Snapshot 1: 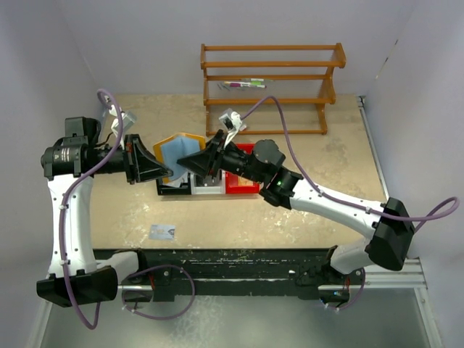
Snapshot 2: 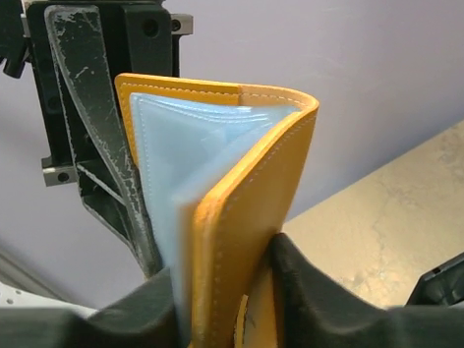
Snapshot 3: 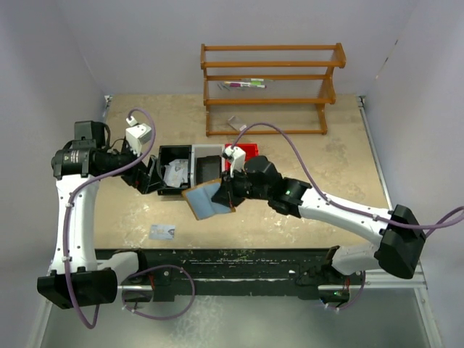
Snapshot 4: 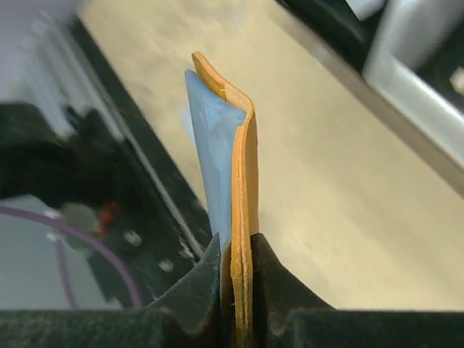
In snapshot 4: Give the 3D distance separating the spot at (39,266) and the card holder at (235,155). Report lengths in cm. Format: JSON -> {"answer_cm": 48.7}
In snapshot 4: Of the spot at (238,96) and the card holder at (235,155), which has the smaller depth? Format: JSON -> {"answer": "card holder at (235,155)"}
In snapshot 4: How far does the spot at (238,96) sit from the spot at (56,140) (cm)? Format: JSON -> {"answer_cm": 27.2}
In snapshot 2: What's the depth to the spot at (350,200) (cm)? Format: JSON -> {"answer_cm": 64.6}
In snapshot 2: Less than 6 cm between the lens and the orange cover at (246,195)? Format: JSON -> {"answer": false}
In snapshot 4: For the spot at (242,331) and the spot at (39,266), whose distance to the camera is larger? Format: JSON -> {"answer": "spot at (39,266)"}
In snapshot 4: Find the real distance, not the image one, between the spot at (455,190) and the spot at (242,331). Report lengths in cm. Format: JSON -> {"answer_cm": 24.3}
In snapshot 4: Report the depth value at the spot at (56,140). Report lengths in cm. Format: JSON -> {"answer_cm": 36.2}
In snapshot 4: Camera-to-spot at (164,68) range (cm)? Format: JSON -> {"answer_cm": 45.0}
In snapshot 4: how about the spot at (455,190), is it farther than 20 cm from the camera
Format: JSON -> {"answer": true}
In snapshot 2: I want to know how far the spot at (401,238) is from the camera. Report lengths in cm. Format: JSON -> {"answer_cm": 53.9}
